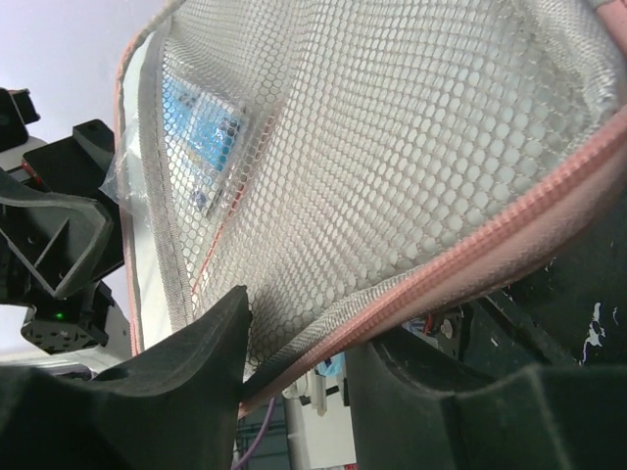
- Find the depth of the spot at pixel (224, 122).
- 182 mm
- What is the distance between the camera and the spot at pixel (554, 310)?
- 274 mm
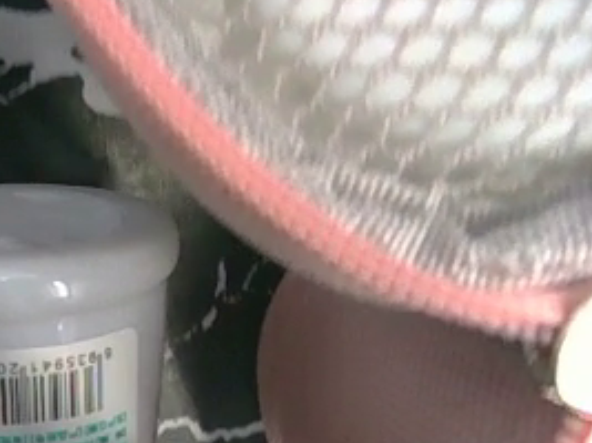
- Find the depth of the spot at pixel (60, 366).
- 110 mm
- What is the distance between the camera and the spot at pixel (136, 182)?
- 156 mm
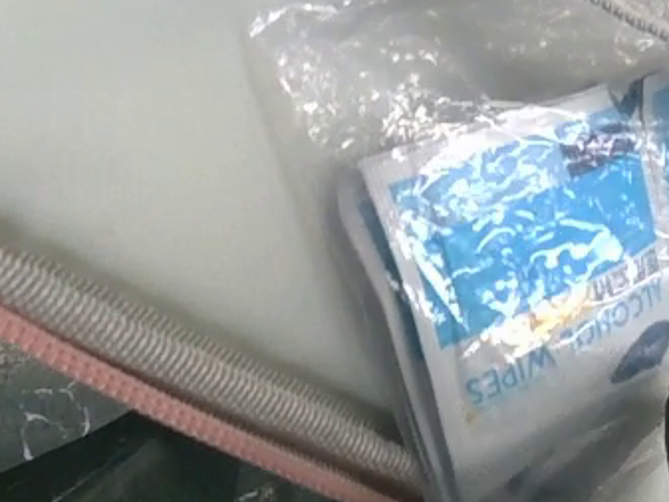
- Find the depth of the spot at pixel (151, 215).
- 106 mm
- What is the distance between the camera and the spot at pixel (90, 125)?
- 104 mm
